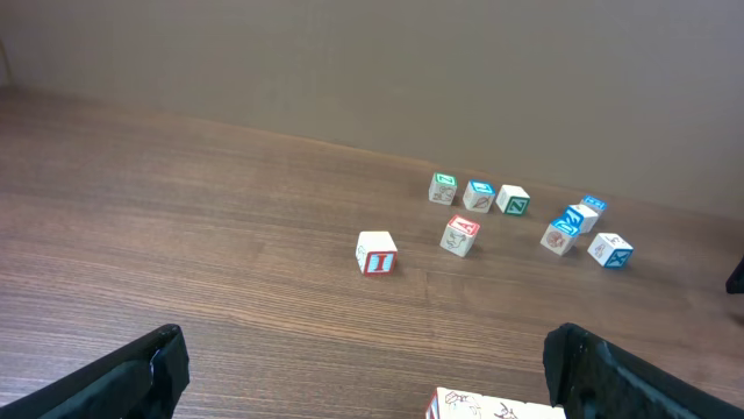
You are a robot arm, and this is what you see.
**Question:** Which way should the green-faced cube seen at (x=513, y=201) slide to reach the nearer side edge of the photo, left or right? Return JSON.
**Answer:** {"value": "right"}

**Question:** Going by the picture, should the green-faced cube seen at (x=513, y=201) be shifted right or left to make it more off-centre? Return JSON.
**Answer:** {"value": "right"}

